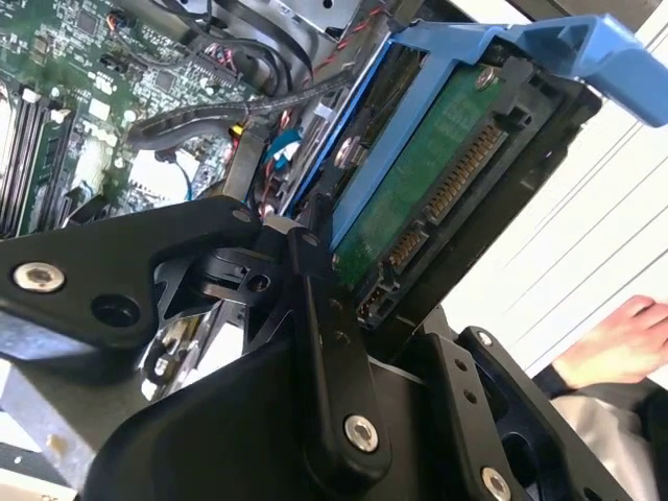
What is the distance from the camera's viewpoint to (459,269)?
0.342 feet

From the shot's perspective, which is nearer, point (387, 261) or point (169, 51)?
point (387, 261)

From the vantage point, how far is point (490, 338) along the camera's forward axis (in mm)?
122

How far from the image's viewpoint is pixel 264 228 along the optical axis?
0.390ft

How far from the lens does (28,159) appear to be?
31.4cm

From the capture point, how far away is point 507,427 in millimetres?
103

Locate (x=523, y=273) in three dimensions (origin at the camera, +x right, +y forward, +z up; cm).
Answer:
(18.4, 39.6, -2.4)

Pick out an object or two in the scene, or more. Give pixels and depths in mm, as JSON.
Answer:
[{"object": "green circuit board", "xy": [419, 179], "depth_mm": 110}, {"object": "blue carrier", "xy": [502, 42], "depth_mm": 100}]

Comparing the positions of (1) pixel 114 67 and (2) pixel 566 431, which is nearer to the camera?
(2) pixel 566 431

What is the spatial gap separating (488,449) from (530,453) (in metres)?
0.03

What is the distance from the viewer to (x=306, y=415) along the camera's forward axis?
0.07m

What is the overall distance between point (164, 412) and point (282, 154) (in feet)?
0.76

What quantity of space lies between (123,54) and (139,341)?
11.73 inches

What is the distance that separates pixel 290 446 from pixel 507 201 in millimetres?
69

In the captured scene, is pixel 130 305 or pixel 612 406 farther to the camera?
pixel 612 406

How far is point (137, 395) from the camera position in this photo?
69mm

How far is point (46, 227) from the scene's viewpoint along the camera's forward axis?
0.35m

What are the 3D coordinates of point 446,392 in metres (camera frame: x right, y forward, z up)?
(0.024, 0.087, -0.031)
